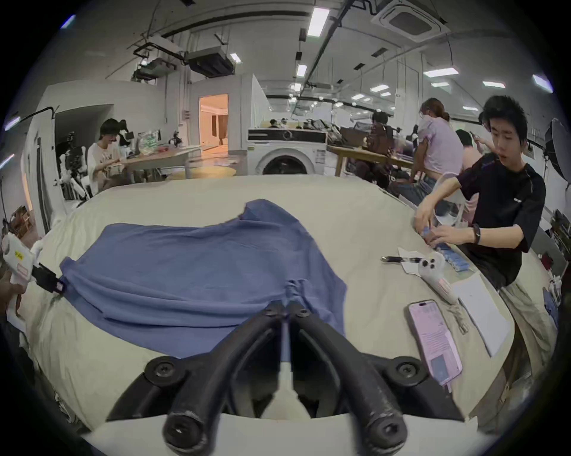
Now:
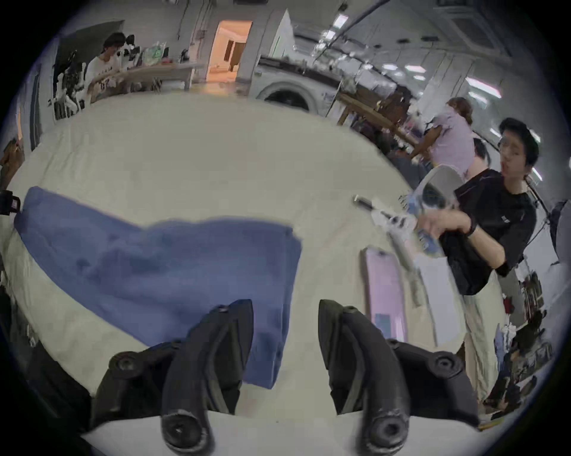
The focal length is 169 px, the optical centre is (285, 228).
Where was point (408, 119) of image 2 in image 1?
[396, 144]
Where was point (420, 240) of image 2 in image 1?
[452, 267]
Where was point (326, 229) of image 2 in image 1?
[369, 301]
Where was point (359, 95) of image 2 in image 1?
[345, 138]
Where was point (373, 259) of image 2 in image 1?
[416, 312]
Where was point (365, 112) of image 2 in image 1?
[356, 153]
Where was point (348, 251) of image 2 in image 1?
[394, 314]
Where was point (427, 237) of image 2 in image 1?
[454, 258]
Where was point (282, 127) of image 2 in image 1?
[293, 202]
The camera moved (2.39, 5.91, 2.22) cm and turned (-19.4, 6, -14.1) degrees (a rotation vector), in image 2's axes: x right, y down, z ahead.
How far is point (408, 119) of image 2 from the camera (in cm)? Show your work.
In image 1: (396, 144)
Lens distortion: too large to triangulate
Estimated depth ≈ 89.2 cm
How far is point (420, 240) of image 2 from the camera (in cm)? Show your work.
In image 1: (452, 267)
Lens distortion: too large to triangulate
Estimated depth ≈ 35.3 cm
